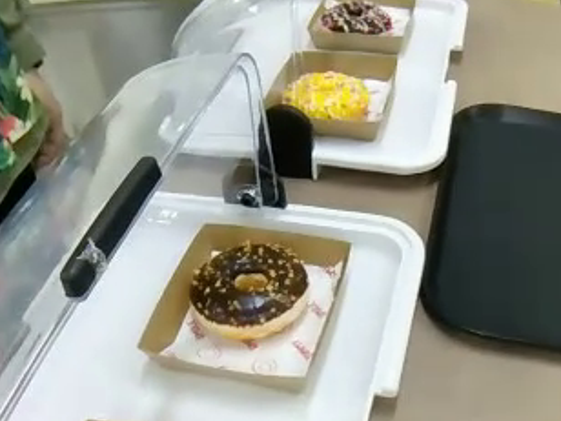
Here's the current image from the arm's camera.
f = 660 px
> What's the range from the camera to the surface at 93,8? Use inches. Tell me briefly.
In camera coordinates, the surface at 93,8 has a depth of 48.7 in.
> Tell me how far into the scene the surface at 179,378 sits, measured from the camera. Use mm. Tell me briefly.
Along the camera's viewing axis, the surface at 179,378 is 478 mm out.
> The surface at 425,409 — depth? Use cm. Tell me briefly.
The z-distance from the camera to the surface at 425,409 is 44.5 cm.
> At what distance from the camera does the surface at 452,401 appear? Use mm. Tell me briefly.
From where the picture was taken, the surface at 452,401 is about 446 mm away.
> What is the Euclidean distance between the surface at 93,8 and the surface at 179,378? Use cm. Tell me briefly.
The surface at 93,8 and the surface at 179,378 sit about 97.1 cm from each other.
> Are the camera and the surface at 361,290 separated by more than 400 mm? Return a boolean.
true
